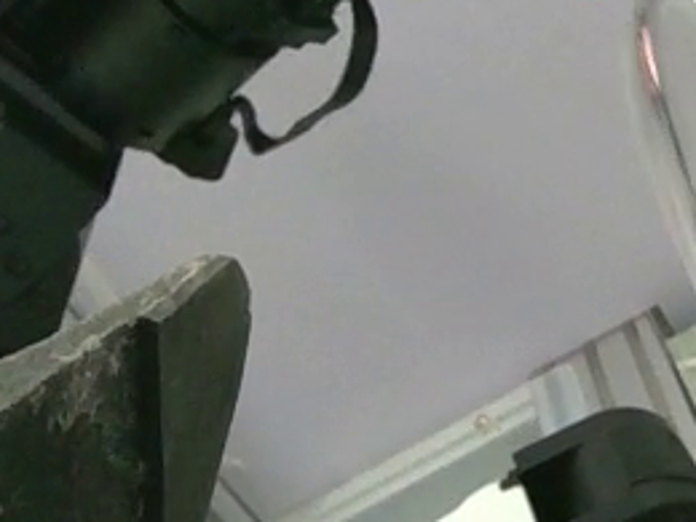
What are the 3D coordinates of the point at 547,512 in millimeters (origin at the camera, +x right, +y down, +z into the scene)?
(76, 95, 442)

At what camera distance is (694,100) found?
0.25 metres

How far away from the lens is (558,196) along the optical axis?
0.71 m

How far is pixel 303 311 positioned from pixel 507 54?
0.21 metres

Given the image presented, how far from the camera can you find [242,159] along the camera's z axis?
0.71 meters

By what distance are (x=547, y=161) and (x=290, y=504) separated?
11.46 inches

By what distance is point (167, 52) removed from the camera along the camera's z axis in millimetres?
336

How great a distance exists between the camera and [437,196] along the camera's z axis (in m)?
0.72

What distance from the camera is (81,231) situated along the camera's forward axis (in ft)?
1.14

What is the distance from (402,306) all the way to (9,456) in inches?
25.94

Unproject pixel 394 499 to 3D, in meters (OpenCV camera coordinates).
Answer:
(0.034, 0.151, 0.766)

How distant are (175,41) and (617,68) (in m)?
0.41

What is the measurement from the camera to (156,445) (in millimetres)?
125

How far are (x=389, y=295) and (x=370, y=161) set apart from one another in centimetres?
9.2

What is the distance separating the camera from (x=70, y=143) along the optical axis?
13.72 inches

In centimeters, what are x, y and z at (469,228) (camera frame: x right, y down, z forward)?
(7.8, -2.0, 72.7)

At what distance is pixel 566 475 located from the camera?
0.45m
